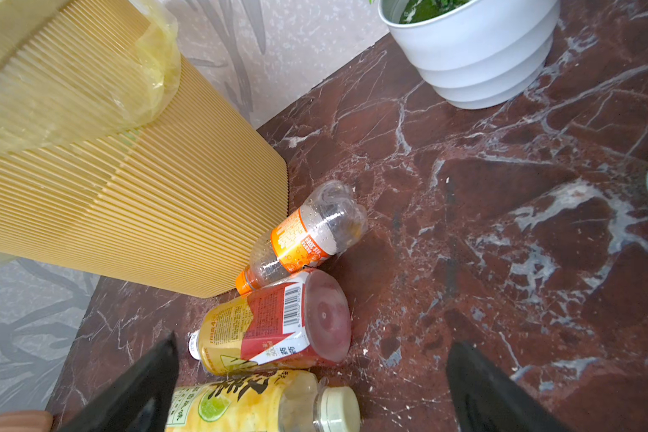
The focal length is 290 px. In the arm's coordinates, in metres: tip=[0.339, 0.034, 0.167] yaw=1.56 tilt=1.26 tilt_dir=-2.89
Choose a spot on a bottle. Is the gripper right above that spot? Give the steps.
Bottle: at (326, 225)
Going straight down, the gripper lands at: (451, 398)
Gap right in the image ≈ -0.056 m
Gap up in the image ≈ 0.123 m
Image right, in the arm's axes = (cos(yaw), sin(yaw)) = (cos(1.56), sin(1.56)) = (0.011, 1.000)
Image up, in the arm's axes = (-sin(yaw), cos(yaw)) = (-1.000, 0.011)
Move = gap right × image right + gap up × image up = -0.056 × (0.011, 1.000) + 0.123 × (-1.000, 0.011) = (-0.124, -0.055) m
New position = tip + move = (0.339, 0.034) + (-0.124, -0.055) = (0.215, -0.021) m
Distance to move = √((-0.124)² + (-0.055)²) = 0.136 m
Lined up (within 0.02 m)? 0.136 ≥ 0.02, so no
